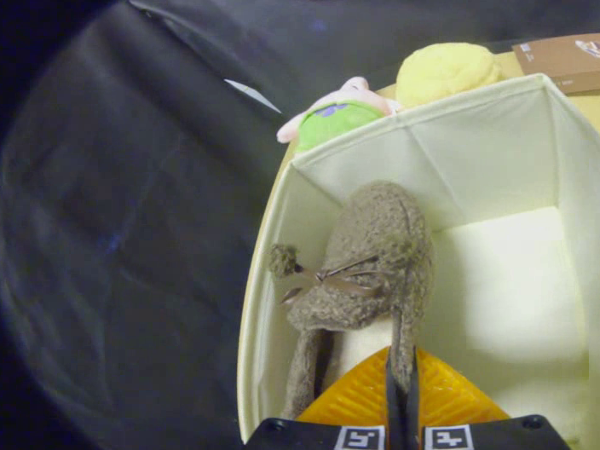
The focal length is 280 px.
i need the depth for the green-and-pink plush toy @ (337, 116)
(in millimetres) 378
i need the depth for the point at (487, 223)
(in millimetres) 217
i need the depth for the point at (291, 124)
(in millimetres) 474
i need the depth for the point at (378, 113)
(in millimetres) 379
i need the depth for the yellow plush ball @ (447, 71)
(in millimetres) 271
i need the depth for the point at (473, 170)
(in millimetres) 172
